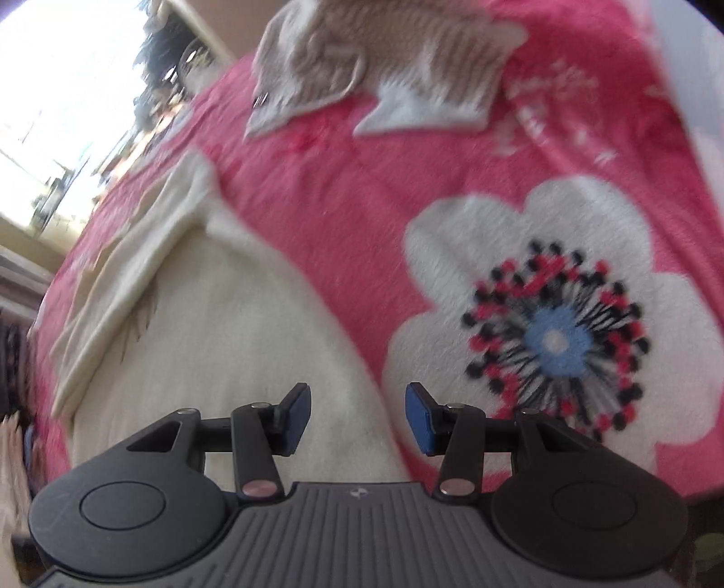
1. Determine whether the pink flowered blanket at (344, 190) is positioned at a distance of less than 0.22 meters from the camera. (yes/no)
no
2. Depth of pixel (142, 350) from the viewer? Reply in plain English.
0.318 meters, roughly.
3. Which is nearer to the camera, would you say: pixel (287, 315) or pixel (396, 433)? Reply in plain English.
Pixel (396, 433) is the nearer one.
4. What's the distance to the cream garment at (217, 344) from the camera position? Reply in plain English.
Around 0.272 meters.
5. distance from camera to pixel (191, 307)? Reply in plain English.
Maybe 0.304 meters.
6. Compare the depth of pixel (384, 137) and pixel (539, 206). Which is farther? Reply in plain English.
Pixel (384, 137) is farther.
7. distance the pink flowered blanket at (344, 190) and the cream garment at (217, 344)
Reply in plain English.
The distance is about 0.176 meters.
